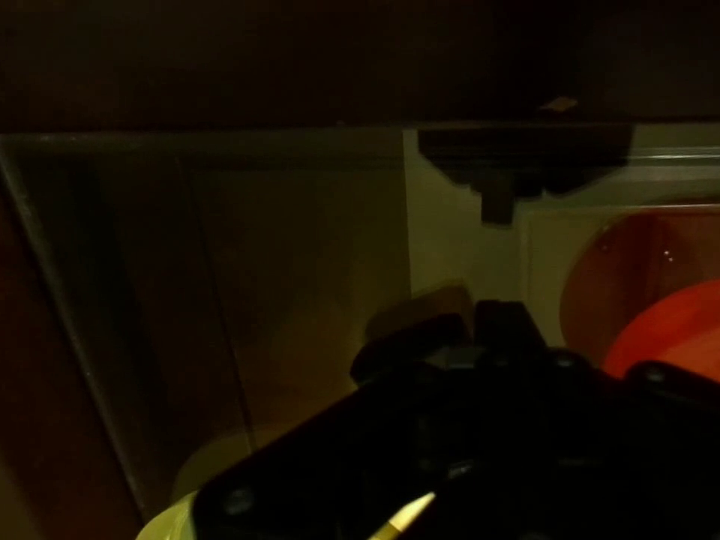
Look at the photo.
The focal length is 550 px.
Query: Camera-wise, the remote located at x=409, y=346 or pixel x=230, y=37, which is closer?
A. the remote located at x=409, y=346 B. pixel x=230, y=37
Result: B
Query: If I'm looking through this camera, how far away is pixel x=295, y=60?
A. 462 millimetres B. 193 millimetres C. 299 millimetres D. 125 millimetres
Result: B
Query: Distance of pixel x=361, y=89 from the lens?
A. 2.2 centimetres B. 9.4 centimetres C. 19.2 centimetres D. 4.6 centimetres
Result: C
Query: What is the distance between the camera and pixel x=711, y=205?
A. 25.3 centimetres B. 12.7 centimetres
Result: A
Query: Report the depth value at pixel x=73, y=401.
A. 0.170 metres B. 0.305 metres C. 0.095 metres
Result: B
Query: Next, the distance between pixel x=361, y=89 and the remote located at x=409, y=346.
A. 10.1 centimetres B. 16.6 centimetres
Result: A
